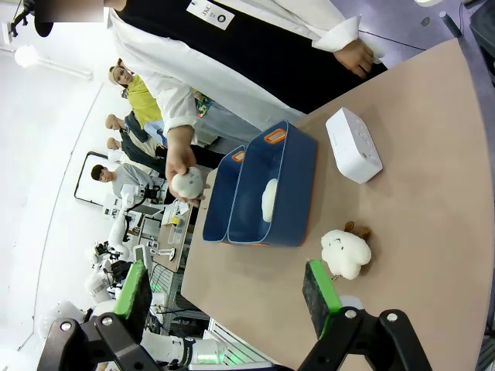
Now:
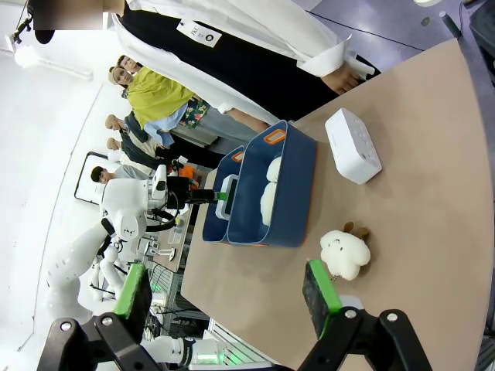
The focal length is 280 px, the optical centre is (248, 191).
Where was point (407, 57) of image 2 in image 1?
[408, 57]
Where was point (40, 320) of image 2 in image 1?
[40, 320]
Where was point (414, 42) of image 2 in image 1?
[415, 42]
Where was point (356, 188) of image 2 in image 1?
[357, 188]
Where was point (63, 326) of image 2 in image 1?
on the gripper
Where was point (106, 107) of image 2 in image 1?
[106, 107]
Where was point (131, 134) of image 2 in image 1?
[131, 134]
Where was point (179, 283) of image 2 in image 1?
[179, 283]
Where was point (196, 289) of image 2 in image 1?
[197, 289]
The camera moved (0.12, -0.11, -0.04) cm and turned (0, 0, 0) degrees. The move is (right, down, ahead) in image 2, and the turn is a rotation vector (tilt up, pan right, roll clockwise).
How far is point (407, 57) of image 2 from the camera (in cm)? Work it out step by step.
Match in image 1: (408, 57)
Lens distortion: too large to triangulate
Estimated depth ≈ 149.8 cm
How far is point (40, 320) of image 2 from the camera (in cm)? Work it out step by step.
Match in image 1: (40, 320)
Lens distortion: too large to triangulate
Estimated depth ≈ 346.6 cm
